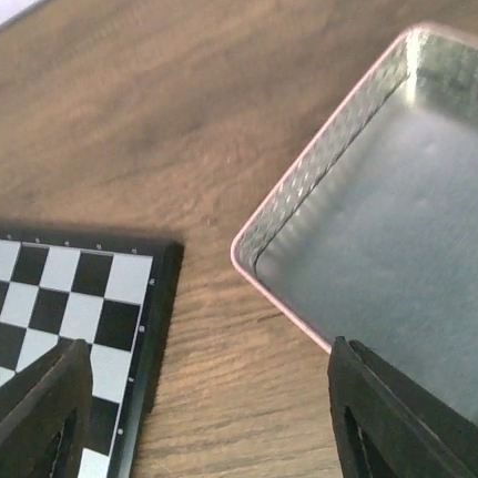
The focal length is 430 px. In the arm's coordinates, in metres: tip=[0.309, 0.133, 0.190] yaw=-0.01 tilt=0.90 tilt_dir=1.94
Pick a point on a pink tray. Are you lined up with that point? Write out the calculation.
Pink tray: at (315, 191)
Where the gripper would land if lowered straight down: (337, 377)
Gap right in the picture ≈ -0.002 m
Gap up in the picture ≈ 0.113 m
Picture right, in the arm's axes = (cos(yaw), sin(yaw)) = (cos(-0.01), sin(-0.01)) = (1.000, -0.010)
Picture up, in the arm's axes = (-sin(yaw), cos(yaw)) = (0.010, 1.000)
Move = gap right × picture right + gap up × picture up = -0.002 × (1.000, -0.010) + 0.113 × (0.010, 1.000) = (-0.001, 0.113) m
Goal = tip + move = (0.309, 0.133) + (-0.001, 0.113) = (0.308, 0.246) m
Distance to move = √((-0.001)² + 0.113²) = 0.113 m
Lined up (within 0.02 m)? 0.113 ≥ 0.02, so no
